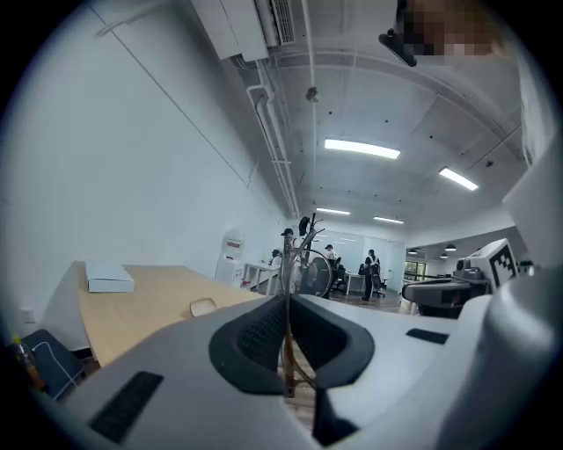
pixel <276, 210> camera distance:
4.3 meters
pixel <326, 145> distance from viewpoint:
1.8 meters
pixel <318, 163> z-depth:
3.4 meters
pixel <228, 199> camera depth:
1.8 meters
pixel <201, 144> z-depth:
1.2 meters
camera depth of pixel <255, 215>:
2.8 meters
